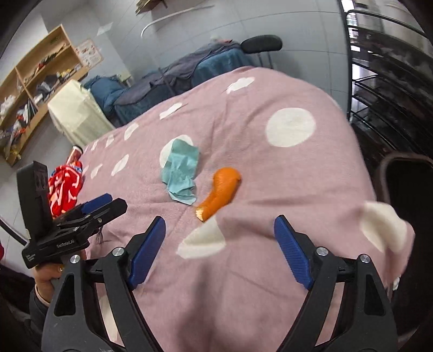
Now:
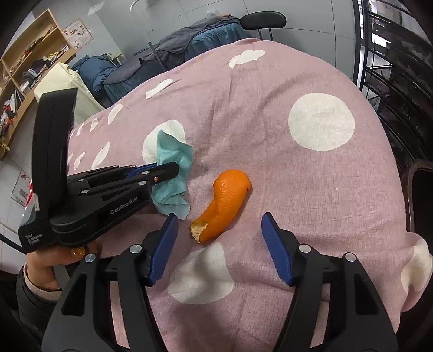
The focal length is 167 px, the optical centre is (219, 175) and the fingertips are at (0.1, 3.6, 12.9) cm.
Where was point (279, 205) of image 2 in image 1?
[260, 187]
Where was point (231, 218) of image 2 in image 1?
[226, 201]
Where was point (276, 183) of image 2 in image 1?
[257, 173]
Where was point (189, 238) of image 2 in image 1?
[194, 218]
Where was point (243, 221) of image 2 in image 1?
[235, 202]
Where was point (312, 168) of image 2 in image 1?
[281, 159]
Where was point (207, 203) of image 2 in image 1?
[208, 192]
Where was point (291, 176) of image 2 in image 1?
[267, 167]
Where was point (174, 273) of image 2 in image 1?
[180, 241]
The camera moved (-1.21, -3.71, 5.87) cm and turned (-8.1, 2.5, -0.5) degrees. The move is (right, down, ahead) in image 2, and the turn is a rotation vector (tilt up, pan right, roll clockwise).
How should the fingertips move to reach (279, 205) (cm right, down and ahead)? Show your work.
In image 1: (260, 187)
Lens distortion: small
With the camera's turn undone = (260, 187) rotated by (8.1, -2.5, 0.5) degrees = (252, 164)
Disparity in y = 164 - 205 = -41 px
Pixels from centre = 164 - 175 = -11 px
Depth = (focal length * move down - pixels from centre * move ahead) / disparity = (167 * (-3.71) - (-11) * 5.87) / (-41) = (-619.57 - (-64.57)) / (-41) = -555 / (-41) = 13.5 cm
Right of the camera ~ 5.2 cm
Down from the camera ~ 2.6 cm
From the fingertips = (right, down, depth) - fingertips = (5.2, 2.6, 13.5) - (0.1, 3.6, 12.9) = (5.1, -1.0, 0.6) cm
Between the fingers? no
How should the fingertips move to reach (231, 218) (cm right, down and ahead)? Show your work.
In image 1: (226, 201)
Lens distortion: small
With the camera's turn undone = (226, 201) rotated by (8.1, -2.5, 0.5) degrees = (219, 177)
Disparity in y = 177 - 218 = -41 px
Pixels from centre = 177 - 175 = 2 px
Depth = (focal length * move down - pixels from centre * move ahead) / disparity = (167 * (-3.71) - 2 * 5.87) / (-41) = (-619.57 - 11.74) / (-41) = -631.31 / (-41) = 15.4 cm
Right of the camera ~ 1.2 cm
Down from the camera ~ 4.1 cm
From the fingertips = (right, down, depth) - fingertips = (1.2, 4.1, 15.4) - (0.1, 3.6, 12.9) = (1.1, 0.5, 2.5) cm
Between the fingers? no
